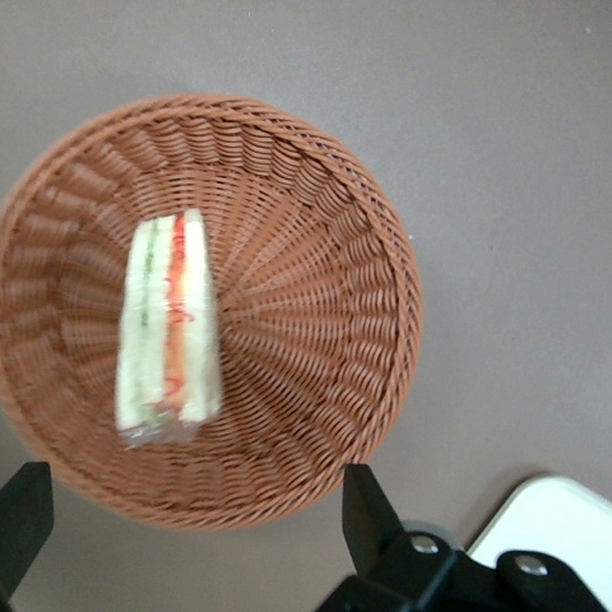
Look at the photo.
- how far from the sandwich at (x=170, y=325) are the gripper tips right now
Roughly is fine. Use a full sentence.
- The straight-line distance between the gripper tips and the sandwich at (x=170, y=325) is 13 cm.
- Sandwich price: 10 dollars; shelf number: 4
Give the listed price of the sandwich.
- 10 dollars
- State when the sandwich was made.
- Can't tell from the photo
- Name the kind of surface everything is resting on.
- A plain grey surface
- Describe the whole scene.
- A round, reddish-brown woven basket sits on a plain grey surface with a wrapped sandwich inside it. Black gripper parts show along the bottom edge, and part of a white object with a rounded corner is visible at the lower right.
